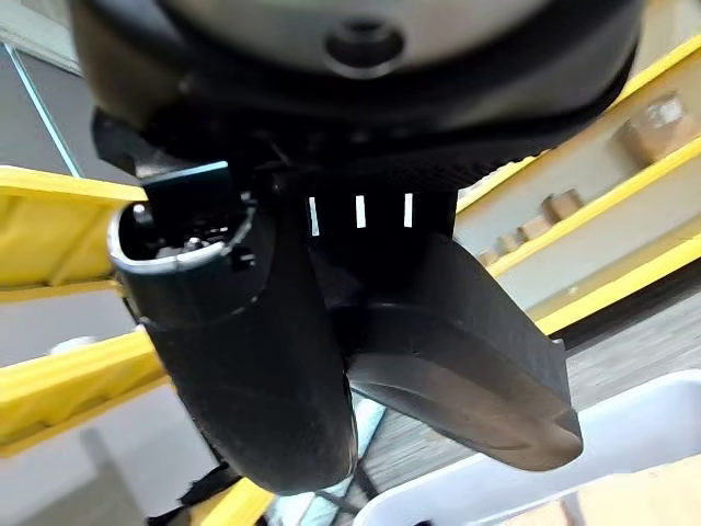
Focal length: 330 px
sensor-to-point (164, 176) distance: 0.053 m
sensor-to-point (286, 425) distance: 0.069 m
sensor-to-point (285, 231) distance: 0.059 m
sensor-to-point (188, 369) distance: 0.061 m
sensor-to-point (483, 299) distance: 0.099 m
